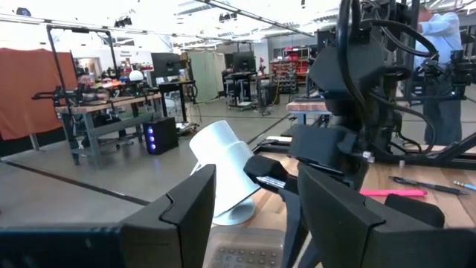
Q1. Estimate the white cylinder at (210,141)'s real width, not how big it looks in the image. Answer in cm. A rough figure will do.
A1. Just about 6 cm.

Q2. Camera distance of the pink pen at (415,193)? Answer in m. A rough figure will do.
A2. 0.50 m, roughly.

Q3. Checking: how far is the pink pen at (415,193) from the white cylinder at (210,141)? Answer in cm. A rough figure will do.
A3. Estimated: 44 cm.

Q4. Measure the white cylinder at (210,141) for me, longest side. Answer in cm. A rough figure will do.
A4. around 9 cm

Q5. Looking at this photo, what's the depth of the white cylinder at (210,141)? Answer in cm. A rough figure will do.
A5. Roughly 45 cm from the viewpoint.

